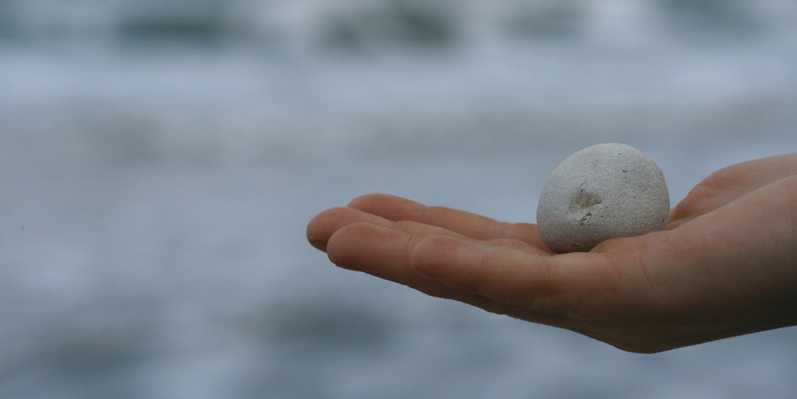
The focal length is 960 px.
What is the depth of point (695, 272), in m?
0.29
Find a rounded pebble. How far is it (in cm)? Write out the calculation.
Pixel: (601, 199)
Opposite edges: (537, 221), (663, 176)
Span in pixels = √((663 - 537)² + (221 - 176)²) = 134 px
Physical span ≈ 4.6 cm
Distance = focal length × physical span / span in pixels = 960 × 4.6 / 134 = 33.0 cm
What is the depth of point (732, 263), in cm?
28.9
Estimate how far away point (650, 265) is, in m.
0.29
